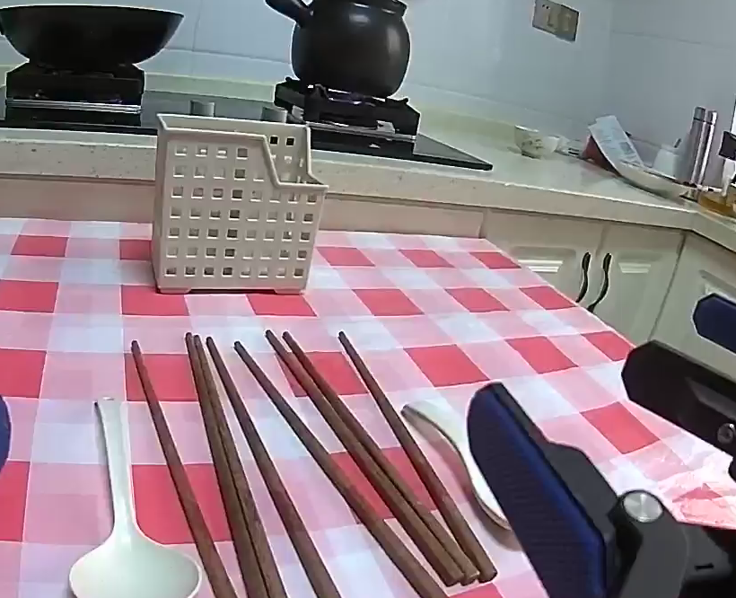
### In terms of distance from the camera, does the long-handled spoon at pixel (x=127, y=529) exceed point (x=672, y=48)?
no

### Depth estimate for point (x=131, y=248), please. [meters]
roughly 0.535 meters

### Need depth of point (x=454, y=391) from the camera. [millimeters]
roughly 424 millimeters

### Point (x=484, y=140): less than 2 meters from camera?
yes

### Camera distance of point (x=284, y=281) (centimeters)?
roughly 50.6 centimeters

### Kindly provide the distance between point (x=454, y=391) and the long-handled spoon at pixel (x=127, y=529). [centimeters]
roughly 26.6 centimeters

